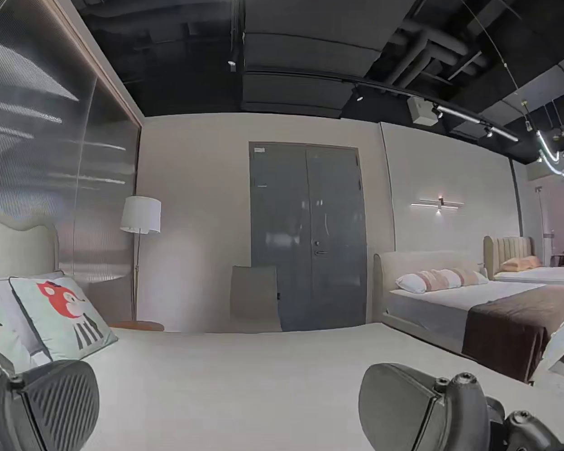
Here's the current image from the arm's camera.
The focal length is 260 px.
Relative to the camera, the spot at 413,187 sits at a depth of 3.41 m.
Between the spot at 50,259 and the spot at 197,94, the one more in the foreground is the spot at 50,259.
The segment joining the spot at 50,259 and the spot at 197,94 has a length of 2.77 m.
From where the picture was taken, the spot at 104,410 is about 0.41 m away.
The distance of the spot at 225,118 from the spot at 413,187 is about 2.72 m.
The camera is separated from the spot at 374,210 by 3.27 m.
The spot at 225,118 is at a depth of 3.04 m.
